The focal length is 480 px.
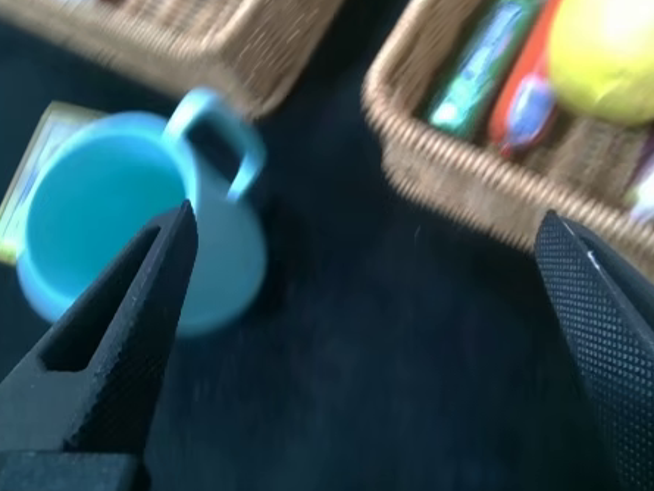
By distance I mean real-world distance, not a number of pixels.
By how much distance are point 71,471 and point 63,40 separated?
0.352 metres

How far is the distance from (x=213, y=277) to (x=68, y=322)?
118 mm

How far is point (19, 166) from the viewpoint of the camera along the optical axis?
0.964 ft

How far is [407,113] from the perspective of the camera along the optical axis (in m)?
0.232

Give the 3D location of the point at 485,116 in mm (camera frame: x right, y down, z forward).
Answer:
(79, -64, 235)

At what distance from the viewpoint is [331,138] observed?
10.61 inches

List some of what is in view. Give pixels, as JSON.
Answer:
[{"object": "mug", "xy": [128, 230]}]

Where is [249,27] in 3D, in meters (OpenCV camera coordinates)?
(-0.038, -0.106, 0.232)

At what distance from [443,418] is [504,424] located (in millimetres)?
27

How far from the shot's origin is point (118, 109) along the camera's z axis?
0.306m

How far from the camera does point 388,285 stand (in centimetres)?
24.2

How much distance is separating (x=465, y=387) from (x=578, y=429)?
0.050 metres

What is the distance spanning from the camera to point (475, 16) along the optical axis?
0.801 feet

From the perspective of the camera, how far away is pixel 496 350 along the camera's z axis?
223 millimetres

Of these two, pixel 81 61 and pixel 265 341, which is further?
pixel 81 61

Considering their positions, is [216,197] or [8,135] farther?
[8,135]

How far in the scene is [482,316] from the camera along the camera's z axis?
0.228 meters

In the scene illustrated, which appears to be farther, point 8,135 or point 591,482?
point 8,135
